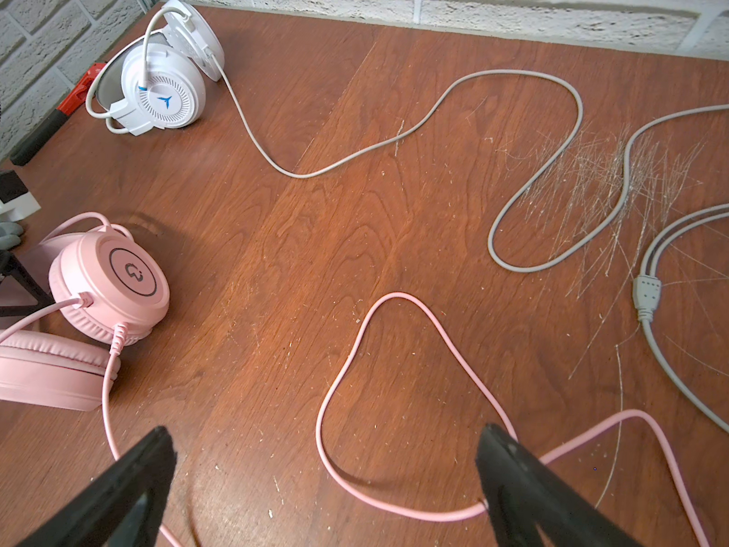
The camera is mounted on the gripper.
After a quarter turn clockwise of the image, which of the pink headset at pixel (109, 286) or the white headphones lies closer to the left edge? the pink headset
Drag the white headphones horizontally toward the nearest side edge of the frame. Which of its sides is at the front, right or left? left
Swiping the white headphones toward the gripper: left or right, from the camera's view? right
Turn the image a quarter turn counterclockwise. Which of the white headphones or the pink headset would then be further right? the pink headset
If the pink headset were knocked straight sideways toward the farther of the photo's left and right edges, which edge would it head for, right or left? right
